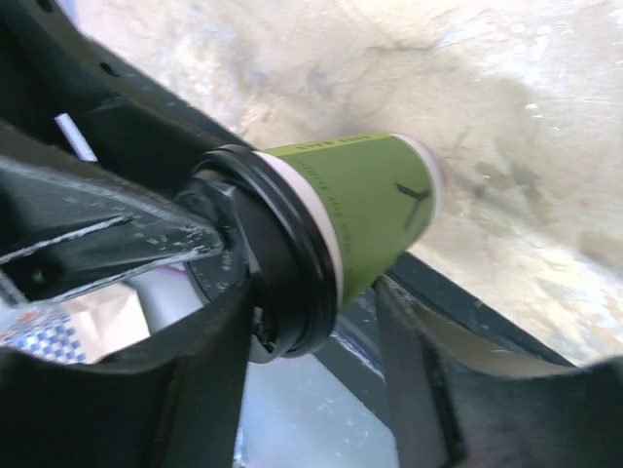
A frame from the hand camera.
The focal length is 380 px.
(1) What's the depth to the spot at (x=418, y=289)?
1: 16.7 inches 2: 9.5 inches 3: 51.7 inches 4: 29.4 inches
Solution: 2
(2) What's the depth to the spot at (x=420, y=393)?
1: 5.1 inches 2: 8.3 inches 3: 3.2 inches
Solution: 3
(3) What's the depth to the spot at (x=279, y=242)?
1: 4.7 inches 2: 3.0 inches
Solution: 1
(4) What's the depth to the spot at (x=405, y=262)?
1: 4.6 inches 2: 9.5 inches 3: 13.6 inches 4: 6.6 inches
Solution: 2
